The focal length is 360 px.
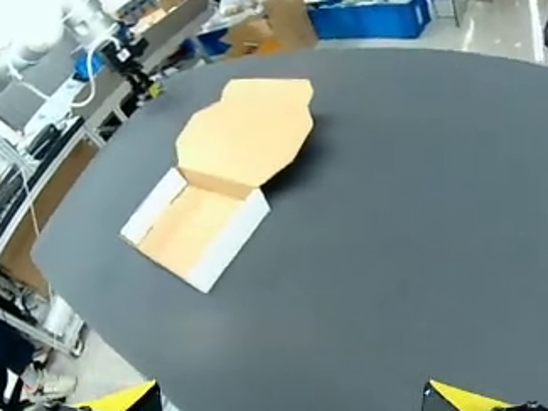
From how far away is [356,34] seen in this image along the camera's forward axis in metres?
2.341

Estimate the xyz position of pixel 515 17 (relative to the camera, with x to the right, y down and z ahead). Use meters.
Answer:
(1.701, -1.494, 1.906)

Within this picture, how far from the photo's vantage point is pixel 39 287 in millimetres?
1476

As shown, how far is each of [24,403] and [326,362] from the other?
1.901 meters

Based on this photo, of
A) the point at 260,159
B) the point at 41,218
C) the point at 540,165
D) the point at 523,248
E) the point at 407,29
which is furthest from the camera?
the point at 407,29

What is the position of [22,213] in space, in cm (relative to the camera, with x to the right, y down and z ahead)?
(-108.5, -1.9, 126.0)

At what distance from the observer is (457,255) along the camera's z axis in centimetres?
32.2

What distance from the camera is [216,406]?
1.053ft

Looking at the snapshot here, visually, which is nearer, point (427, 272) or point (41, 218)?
point (427, 272)

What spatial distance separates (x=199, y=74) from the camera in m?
0.944

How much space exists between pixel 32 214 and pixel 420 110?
5.132 ft

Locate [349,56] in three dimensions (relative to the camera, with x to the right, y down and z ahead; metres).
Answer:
(0.147, -0.309, 0.669)

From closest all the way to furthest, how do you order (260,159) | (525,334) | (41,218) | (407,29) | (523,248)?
(525,334), (523,248), (260,159), (41,218), (407,29)

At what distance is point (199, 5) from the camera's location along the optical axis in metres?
2.302

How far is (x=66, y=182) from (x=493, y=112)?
1742mm

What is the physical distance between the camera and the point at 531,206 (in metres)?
0.316

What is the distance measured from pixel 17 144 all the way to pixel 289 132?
2.642 m

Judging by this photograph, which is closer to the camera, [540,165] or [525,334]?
[525,334]

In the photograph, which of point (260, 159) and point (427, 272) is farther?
point (260, 159)

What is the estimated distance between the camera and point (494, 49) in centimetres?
173.0

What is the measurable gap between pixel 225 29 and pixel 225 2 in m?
0.665

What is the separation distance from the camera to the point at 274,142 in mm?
476

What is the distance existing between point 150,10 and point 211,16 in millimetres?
503
